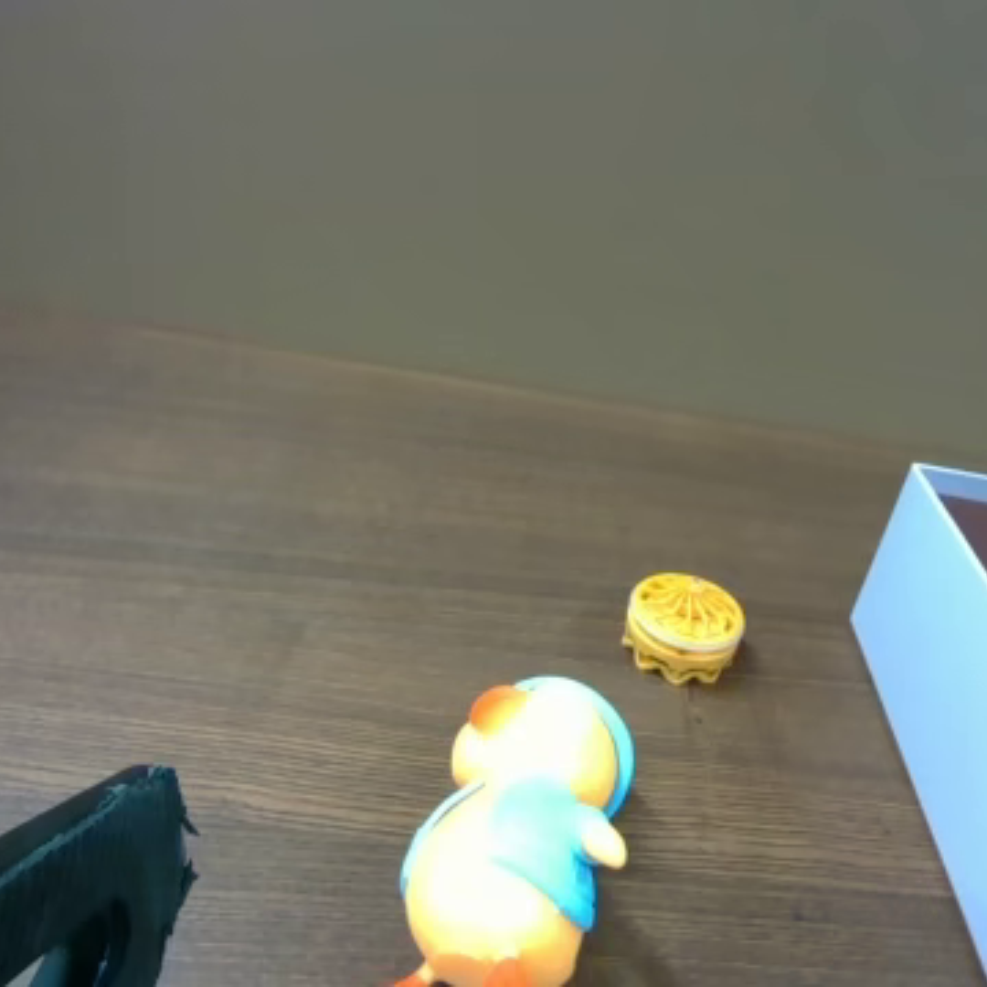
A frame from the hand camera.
Query: If each half of the frame held a separate inventory, which half's inventory, left or right, would be missing the yellow spoked wheel toy?
(A) left
(B) right
Result: A
Query: Is a leftward move in the image the correct choice for getting from the duck to the yellow spoked wheel toy?
(A) yes
(B) no
Result: B
Query: Compared with the duck, does the yellow spoked wheel toy need the focus ring turned more toward minimum focus?
(A) yes
(B) no
Result: B
